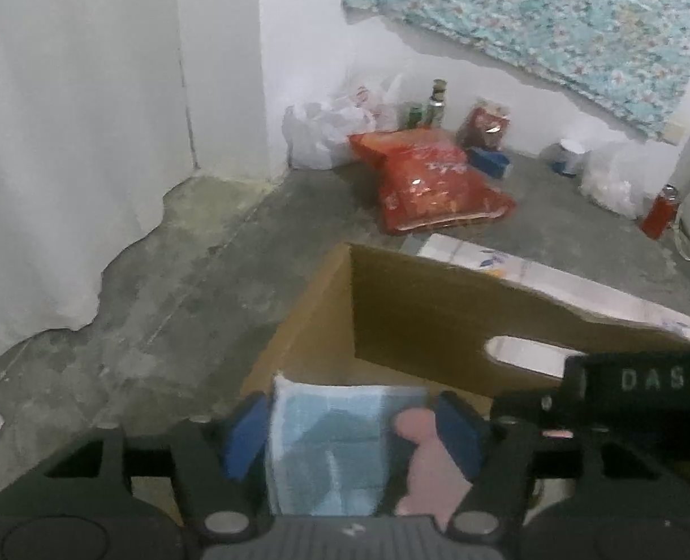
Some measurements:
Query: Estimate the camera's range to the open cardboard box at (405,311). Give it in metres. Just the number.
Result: 0.268
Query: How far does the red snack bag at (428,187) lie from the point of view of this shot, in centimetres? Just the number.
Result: 101.7
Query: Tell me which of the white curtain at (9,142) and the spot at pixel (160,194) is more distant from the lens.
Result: spot at pixel (160,194)
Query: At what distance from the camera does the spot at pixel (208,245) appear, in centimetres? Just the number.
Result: 101.7
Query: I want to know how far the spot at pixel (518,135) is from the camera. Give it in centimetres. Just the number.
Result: 137.3
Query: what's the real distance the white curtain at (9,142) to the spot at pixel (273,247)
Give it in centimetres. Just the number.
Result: 65.7
